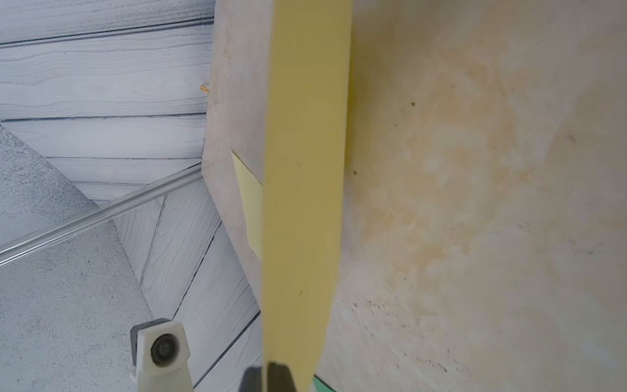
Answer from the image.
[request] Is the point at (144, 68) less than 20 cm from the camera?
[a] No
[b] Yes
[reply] a
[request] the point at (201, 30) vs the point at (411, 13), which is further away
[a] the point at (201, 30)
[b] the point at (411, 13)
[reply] a
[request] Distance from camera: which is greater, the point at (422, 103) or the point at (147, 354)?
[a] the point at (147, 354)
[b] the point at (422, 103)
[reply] a
